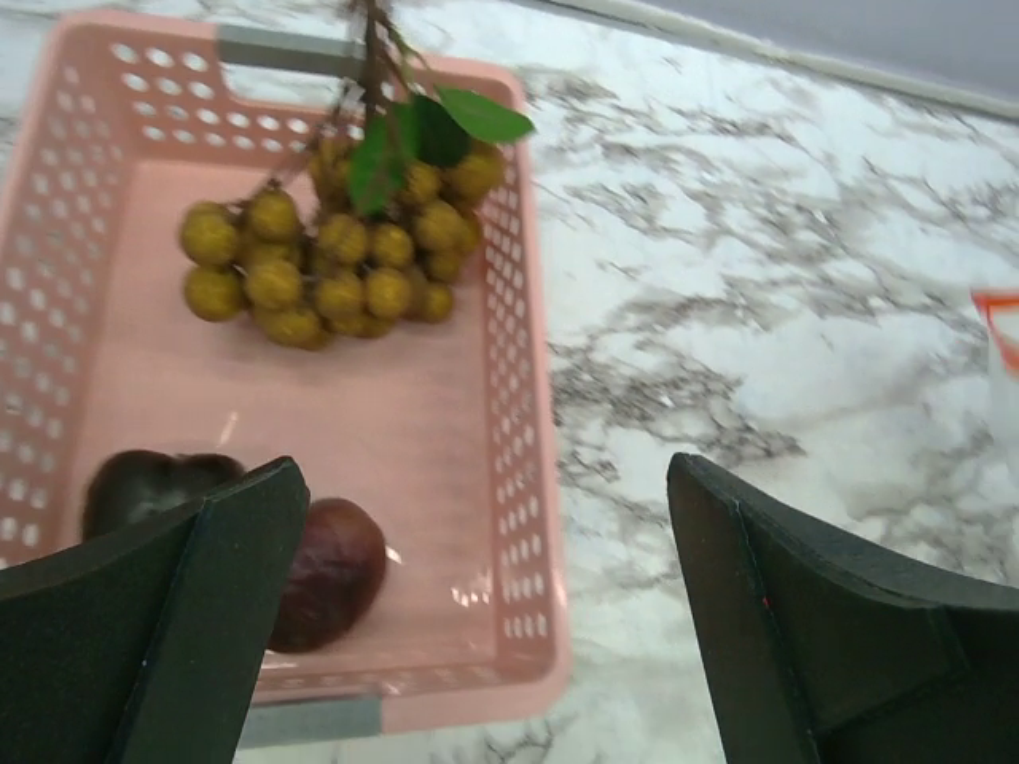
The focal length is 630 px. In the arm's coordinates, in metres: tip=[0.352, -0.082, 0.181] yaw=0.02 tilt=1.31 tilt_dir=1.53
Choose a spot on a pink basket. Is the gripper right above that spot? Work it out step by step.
Pink basket: at (422, 425)
Where the gripper would land: (422, 569)
Error right in the picture ~ -0.005 m
Error up in the picture ~ 0.072 m
Picture right, in the arm's axes = (cos(yaw), sin(yaw)) = (cos(0.02), sin(0.02)) = (1.000, 0.020)
Picture up, in the arm's axes = (-sin(yaw), cos(yaw)) = (-0.020, 1.000)
Move = error right * picture right + error up * picture up = -0.005 * (1.000, 0.020) + 0.072 * (-0.020, 1.000) = (-0.006, 0.072) m
Goal = tip + move = (0.352, -0.082) + (-0.006, 0.072) = (0.346, -0.010) m
Length of the move = sqrt((-0.006)**2 + 0.072**2) = 0.072 m
Lined up (within 0.02 m)? 0.072 >= 0.02, so no
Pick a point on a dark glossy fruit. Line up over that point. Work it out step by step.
Dark glossy fruit: at (338, 572)
Where the gripper would land: (422, 569)
Error right in the picture ~ -0.036 m
Error up in the picture ~ -0.009 m
Picture right, in the arm's axes = (cos(yaw), sin(yaw)) = (cos(0.02), sin(0.02)) = (1.000, 0.020)
Picture up, in the arm's axes = (-sin(yaw), cos(yaw)) = (-0.020, 1.000)
Move = error right * picture right + error up * picture up = -0.036 * (1.000, 0.020) + (-0.009) * (-0.020, 1.000) = (-0.036, -0.010) m
Goal = tip + move = (0.352, -0.082) + (-0.036, -0.010) = (0.316, -0.092) m
Length of the move = sqrt((-0.036)**2 + (-0.010)**2) = 0.037 m
Lined up to begin with (within 0.02 m)? 0.037 >= 0.02, so no
